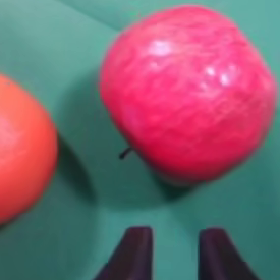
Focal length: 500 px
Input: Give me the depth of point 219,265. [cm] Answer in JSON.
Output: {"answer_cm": 10}
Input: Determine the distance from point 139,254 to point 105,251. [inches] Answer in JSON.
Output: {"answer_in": 5}
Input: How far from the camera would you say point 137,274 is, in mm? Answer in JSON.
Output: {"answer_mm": 95}
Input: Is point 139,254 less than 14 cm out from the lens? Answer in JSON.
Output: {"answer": true}
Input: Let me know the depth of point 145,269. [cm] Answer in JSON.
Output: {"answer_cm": 10}
